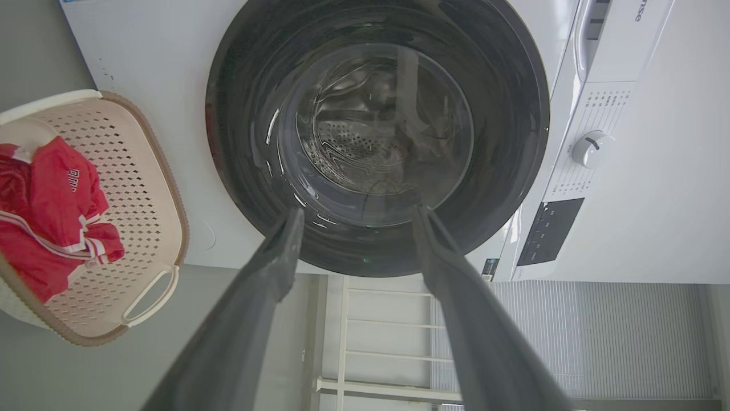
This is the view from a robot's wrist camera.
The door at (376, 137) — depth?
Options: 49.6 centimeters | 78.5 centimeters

49.6 centimeters

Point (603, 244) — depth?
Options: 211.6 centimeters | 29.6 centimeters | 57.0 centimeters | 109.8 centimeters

57.0 centimeters

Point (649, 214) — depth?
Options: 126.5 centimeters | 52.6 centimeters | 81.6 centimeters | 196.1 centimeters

52.6 centimeters

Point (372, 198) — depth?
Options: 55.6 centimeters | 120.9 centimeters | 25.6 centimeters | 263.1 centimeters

55.6 centimeters

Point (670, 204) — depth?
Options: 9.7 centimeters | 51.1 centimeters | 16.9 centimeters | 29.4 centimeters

51.1 centimeters

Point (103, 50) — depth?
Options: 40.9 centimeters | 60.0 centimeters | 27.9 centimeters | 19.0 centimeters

40.9 centimeters

